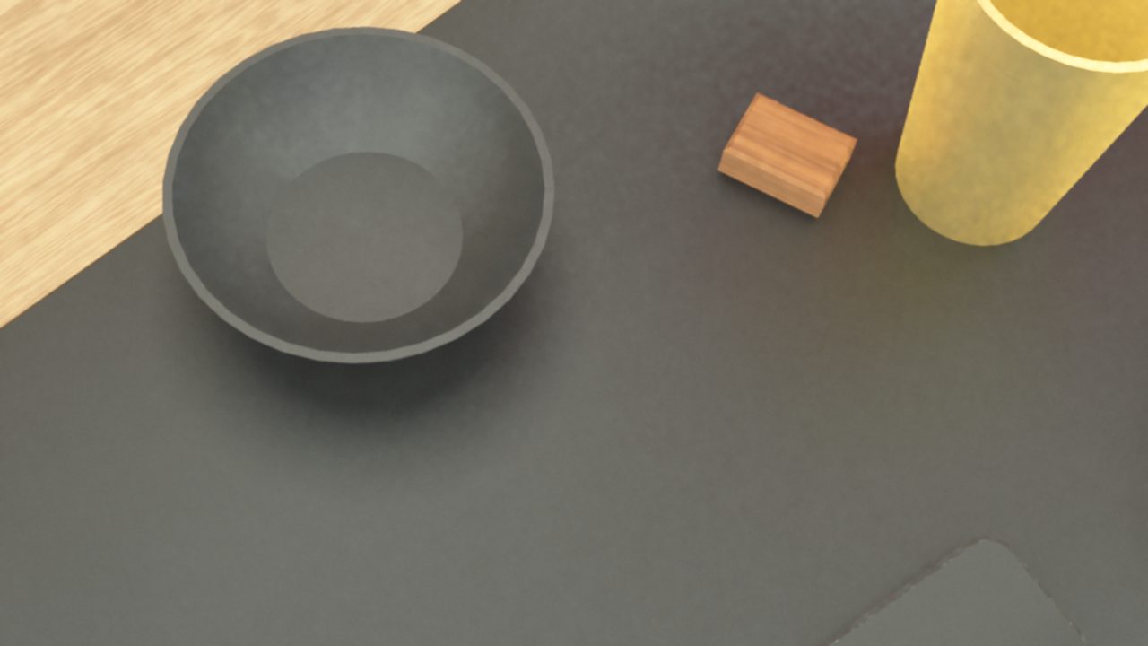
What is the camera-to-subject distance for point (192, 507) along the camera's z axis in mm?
473

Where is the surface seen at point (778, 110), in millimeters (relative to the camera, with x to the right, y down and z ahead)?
(67, -70, 530)

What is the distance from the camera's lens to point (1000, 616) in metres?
0.47

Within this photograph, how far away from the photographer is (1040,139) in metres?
0.46

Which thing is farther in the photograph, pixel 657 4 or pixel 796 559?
pixel 657 4

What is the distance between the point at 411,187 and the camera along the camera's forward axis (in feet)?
1.71

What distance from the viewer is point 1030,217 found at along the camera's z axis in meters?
0.51

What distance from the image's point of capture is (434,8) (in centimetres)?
98.0

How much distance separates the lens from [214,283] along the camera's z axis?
1.568 ft

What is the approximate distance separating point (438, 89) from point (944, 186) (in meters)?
0.16

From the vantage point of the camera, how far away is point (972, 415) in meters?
0.50

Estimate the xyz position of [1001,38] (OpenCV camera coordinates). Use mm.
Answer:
(114, -76, 429)

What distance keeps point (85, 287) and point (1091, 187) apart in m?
0.33

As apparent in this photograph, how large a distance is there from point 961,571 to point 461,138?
204 millimetres

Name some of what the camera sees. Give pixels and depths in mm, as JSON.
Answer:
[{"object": "bowl", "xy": [358, 195], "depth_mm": 518}]

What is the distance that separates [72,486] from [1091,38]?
0.34m

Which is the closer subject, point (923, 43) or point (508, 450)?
point (508, 450)

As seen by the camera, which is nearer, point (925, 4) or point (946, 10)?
point (946, 10)
